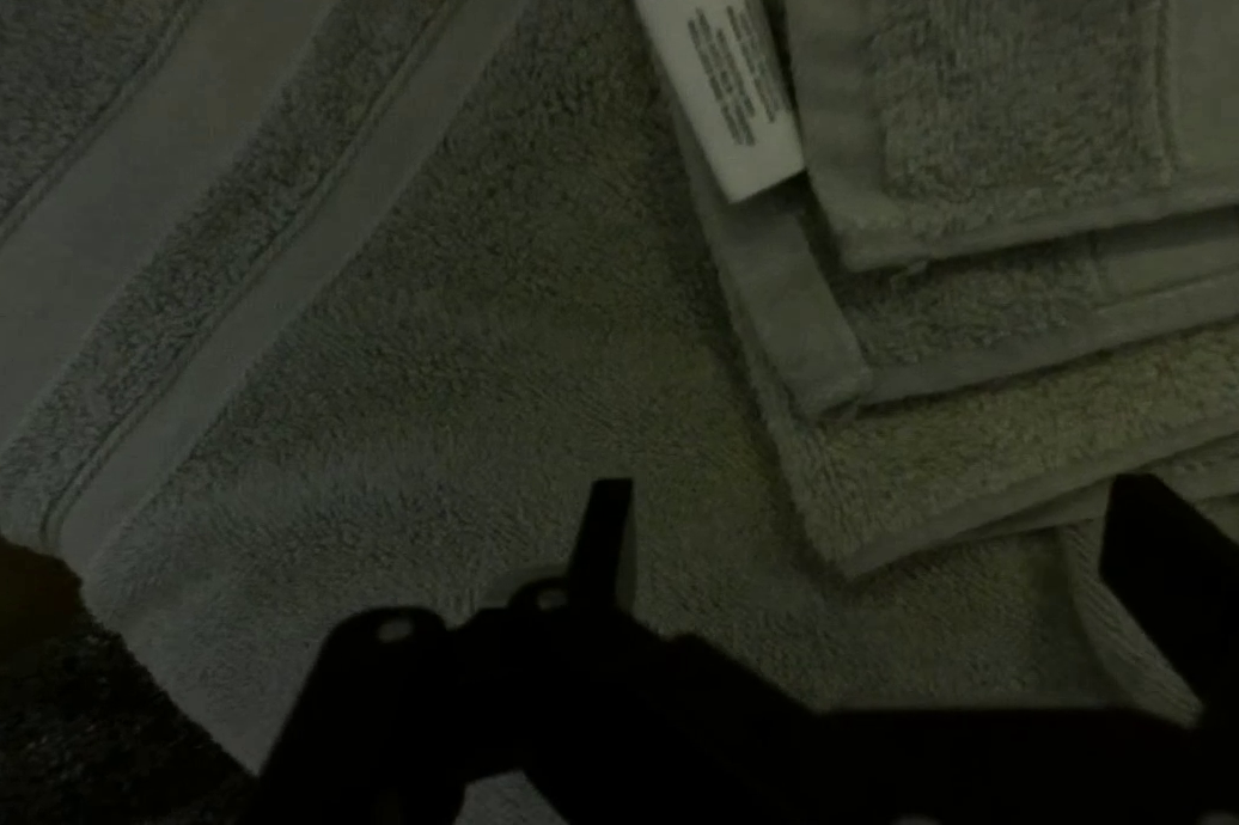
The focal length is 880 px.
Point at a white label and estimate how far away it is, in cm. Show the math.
Pixel: (721, 79)
Edges: (672, 87), (774, 48)
Size in the image = sqrt((774 - 672)**2 + (87 - 48)**2) = 109 px
True size ~ 2.1 cm
Distance = focal length * true size / size in the image = 880 * 2.1 / 109 = 17.0 cm
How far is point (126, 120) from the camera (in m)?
0.196
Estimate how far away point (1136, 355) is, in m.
0.196
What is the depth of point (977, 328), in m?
0.189
